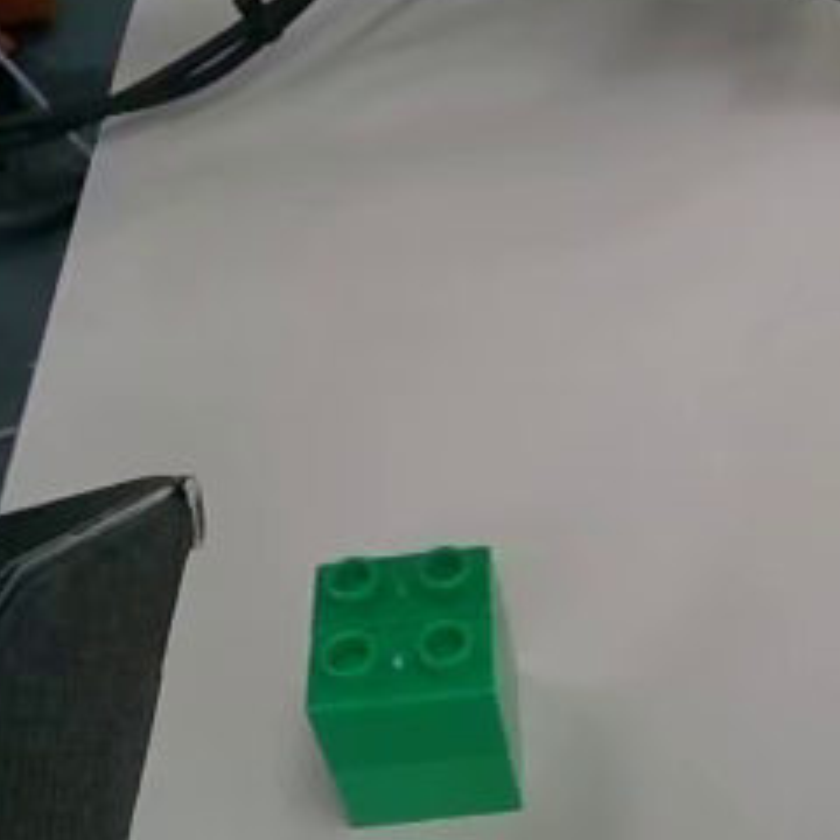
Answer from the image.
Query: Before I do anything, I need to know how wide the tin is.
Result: I can't tell, because I don't see any tin.
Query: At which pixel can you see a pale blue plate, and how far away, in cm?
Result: I can't find the pale blue plate in this picture.
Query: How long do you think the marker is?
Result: I can't answer that: there isn't a marker in the photo.
